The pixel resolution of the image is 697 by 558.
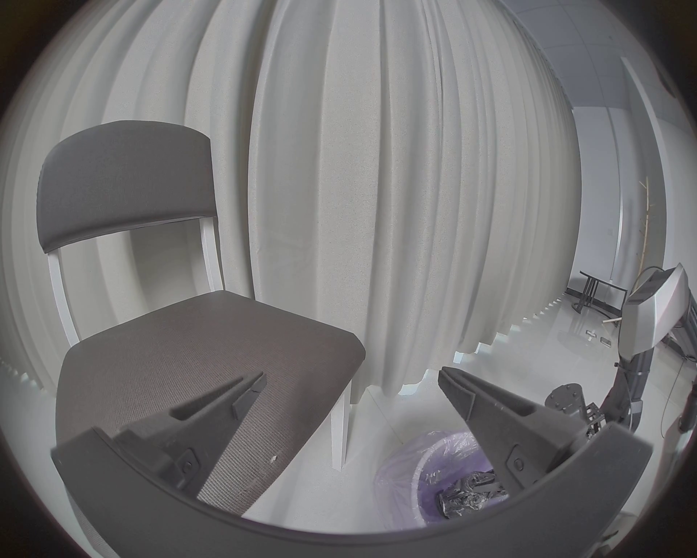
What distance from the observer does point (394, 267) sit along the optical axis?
495 mm

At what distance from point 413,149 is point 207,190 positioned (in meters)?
0.473

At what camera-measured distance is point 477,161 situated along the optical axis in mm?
458

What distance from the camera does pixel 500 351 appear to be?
822 millimetres

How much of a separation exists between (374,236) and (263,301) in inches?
10.74

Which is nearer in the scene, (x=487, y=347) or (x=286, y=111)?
(x=286, y=111)

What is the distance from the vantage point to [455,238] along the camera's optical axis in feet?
1.680

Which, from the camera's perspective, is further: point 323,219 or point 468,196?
point 468,196

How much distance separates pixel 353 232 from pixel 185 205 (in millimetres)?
356

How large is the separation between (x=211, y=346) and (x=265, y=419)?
0.133m

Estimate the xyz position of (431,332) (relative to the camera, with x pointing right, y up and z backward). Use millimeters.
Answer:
(280, -177, -587)

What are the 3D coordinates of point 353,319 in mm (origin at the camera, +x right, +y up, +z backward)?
(13, -101, -474)

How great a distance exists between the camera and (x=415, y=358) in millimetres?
618

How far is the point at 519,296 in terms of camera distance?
32.19 inches

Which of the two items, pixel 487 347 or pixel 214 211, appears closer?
pixel 214 211

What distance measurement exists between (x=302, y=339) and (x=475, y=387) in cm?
20.7

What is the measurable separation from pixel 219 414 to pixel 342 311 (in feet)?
1.397

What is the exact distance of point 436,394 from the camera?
628 mm

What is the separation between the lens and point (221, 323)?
0.253m

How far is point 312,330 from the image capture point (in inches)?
10.27

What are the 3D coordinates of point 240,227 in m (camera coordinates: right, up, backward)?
(-0.218, 0.106, -0.343)

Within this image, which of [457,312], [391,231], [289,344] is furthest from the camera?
[457,312]

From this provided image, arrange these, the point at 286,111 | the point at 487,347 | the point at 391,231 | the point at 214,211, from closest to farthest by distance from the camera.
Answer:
the point at 286,111, the point at 214,211, the point at 391,231, the point at 487,347
